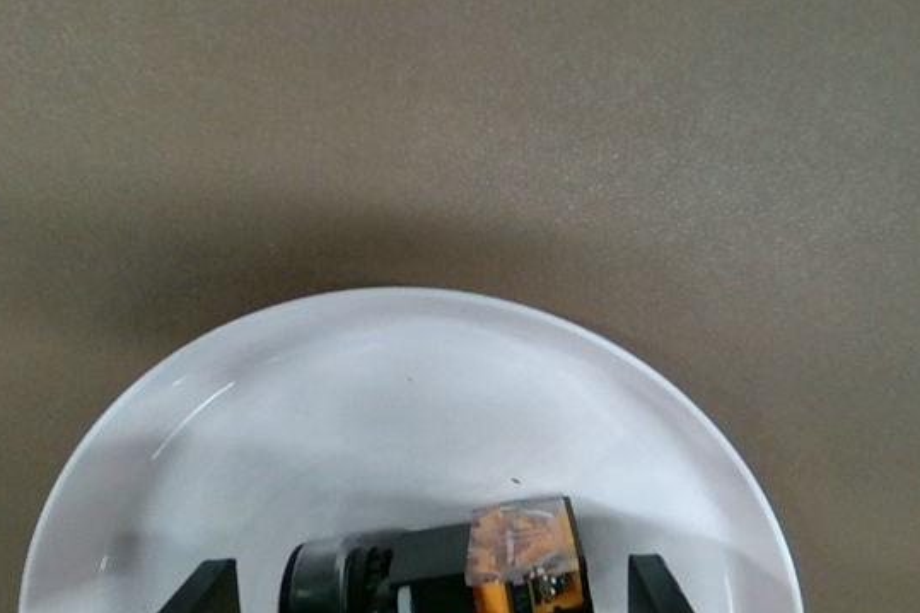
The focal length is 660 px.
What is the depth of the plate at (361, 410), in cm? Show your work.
Physical size ~ 16.5 cm
Opposite edges: (42, 513), (770, 510)
Size in pixels = sqrt((770 - 42)**2 + (513 - 510)**2) = 728 px
Distance from the camera = focal length * physical size / size in pixels = 660 * 16.5 / 728 = 15.0 cm
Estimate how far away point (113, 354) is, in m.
0.166
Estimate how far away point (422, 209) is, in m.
0.159
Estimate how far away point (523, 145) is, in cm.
15.6
